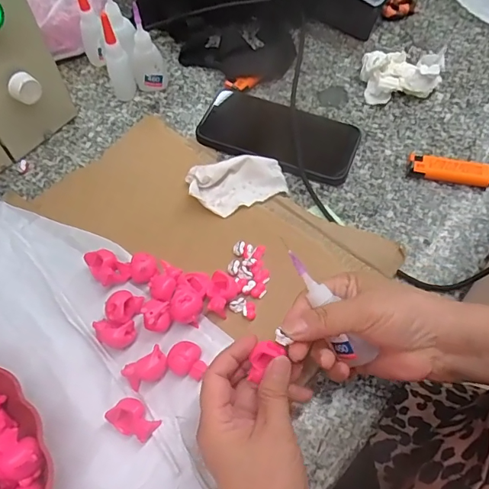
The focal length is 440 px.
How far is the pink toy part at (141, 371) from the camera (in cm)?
33.1
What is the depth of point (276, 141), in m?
0.457
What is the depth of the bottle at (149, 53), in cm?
47.7
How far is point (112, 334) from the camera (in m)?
0.332
